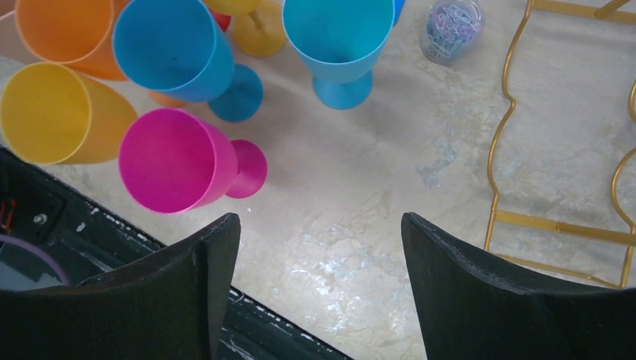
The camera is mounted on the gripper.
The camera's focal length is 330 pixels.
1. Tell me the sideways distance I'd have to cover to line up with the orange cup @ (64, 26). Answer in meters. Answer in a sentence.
The TCP must translate sideways to align with the orange cup @ (64, 26), by 0.237 m to the left.
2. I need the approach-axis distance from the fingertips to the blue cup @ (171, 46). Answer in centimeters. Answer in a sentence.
The along-axis distance from the fingertips to the blue cup @ (171, 46) works out to 20.9 cm.
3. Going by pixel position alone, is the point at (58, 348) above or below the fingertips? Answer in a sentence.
The point at (58, 348) appears below the fingertips in the picture.
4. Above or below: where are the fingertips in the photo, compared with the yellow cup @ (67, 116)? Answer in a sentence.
In the photo, the fingertips are below the yellow cup @ (67, 116).
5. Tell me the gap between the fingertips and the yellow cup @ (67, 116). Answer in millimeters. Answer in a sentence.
Measured from the fingertips, the yellow cup @ (67, 116) is 298 mm away.
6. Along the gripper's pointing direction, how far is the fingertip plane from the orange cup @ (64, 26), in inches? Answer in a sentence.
Moving straight along its axis, the tool tip reaches the level of the orange cup @ (64, 26) after 8.6 in.
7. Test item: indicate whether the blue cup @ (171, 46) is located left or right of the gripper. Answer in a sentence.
The blue cup @ (171, 46) lies to the gripper's left.
